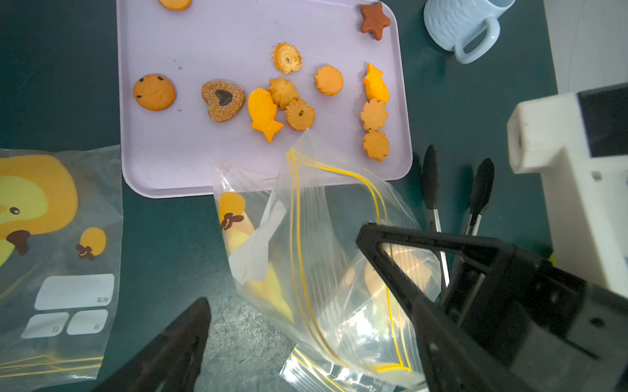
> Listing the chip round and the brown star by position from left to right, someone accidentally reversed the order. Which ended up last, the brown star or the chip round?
The chip round.
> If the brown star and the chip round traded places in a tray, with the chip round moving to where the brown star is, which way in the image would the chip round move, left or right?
Right.
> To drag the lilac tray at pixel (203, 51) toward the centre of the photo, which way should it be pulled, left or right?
Right.
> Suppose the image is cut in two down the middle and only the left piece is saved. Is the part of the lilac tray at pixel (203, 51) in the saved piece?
Yes.
